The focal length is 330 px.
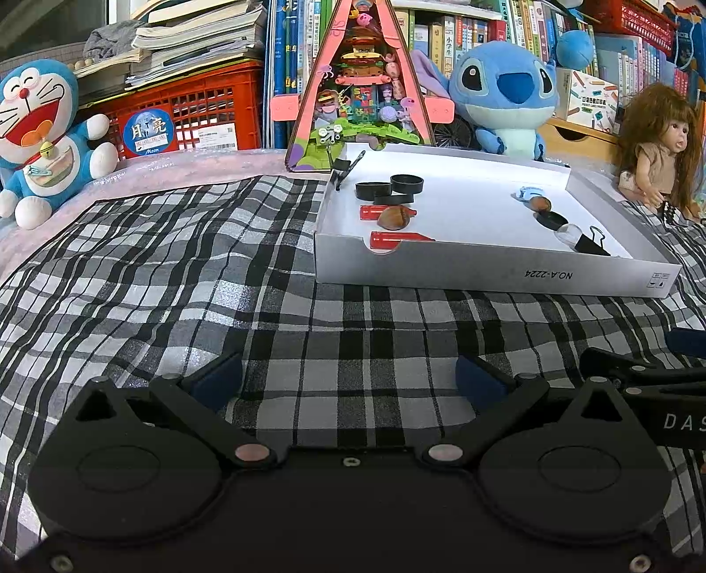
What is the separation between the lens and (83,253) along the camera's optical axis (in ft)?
0.76

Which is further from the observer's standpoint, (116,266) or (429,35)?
(429,35)

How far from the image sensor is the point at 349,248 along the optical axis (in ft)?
0.60

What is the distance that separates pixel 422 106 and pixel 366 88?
68 mm

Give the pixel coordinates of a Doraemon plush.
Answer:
[40, 135]

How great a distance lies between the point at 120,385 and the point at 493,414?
0.524 ft

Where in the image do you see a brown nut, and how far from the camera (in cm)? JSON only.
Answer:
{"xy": [394, 216], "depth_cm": 25.4}

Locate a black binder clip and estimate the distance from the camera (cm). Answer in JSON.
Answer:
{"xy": [591, 245], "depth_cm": 22.3}

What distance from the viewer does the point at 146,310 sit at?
179mm

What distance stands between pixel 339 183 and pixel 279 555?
0.928ft

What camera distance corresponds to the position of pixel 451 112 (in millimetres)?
367

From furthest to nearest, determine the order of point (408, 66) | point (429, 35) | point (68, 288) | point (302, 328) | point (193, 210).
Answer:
point (429, 35) → point (408, 66) → point (193, 210) → point (68, 288) → point (302, 328)

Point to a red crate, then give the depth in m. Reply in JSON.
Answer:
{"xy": [185, 119], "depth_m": 0.414}

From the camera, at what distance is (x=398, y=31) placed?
0.910ft

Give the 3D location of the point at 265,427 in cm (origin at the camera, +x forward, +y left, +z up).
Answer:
(12.5, 3.5, -6.3)

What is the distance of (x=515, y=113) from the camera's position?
327mm

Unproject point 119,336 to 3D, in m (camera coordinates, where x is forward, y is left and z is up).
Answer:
(0.158, 0.137, -0.035)

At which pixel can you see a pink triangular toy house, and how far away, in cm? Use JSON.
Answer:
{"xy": [359, 88], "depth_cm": 33.8}

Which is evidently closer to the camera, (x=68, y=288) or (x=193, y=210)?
(x=68, y=288)

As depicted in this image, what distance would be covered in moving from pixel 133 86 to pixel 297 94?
26.1cm

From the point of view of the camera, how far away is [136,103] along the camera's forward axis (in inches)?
15.06

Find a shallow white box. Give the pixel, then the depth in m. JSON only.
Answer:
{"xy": [485, 268], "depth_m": 0.184}

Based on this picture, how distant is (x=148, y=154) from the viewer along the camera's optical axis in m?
0.44
